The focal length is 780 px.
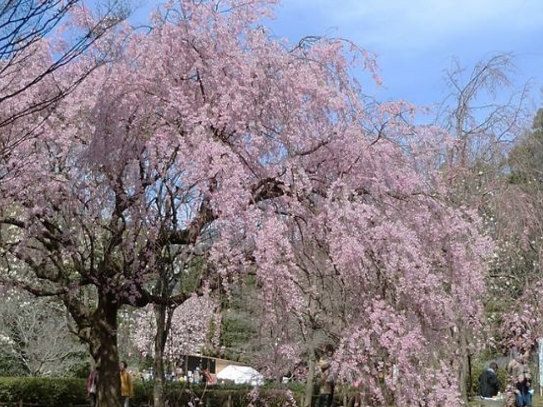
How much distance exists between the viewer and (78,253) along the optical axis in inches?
368

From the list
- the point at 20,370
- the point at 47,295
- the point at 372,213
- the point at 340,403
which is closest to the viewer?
the point at 372,213

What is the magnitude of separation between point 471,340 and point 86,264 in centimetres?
700

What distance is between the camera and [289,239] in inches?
331

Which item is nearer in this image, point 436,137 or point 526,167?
point 436,137

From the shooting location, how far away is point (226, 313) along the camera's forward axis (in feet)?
52.5

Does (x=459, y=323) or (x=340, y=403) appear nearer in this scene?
(x=459, y=323)

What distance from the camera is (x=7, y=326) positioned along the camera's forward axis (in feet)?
71.8

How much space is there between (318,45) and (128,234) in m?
3.09

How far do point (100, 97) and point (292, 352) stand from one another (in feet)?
11.9

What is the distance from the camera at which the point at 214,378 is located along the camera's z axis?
25.8 metres

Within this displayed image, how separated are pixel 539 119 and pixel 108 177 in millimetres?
16772

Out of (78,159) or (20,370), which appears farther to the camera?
(20,370)

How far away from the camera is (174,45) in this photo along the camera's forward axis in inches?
335

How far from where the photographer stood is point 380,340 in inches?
304

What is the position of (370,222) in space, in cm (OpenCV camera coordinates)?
(104, 20, 812)

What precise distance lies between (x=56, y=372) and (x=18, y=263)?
12.8 feet

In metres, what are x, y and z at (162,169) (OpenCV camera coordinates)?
(-1.17, -0.37, 8.30)

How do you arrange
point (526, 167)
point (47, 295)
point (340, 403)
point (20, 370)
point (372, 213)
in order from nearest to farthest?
point (372, 213)
point (47, 295)
point (526, 167)
point (340, 403)
point (20, 370)

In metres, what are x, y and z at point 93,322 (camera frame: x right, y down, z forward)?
(-2.28, 1.52, 9.91)

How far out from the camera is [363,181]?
334 inches

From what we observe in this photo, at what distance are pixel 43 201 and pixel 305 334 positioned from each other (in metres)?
3.96

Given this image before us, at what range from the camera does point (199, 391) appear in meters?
18.2
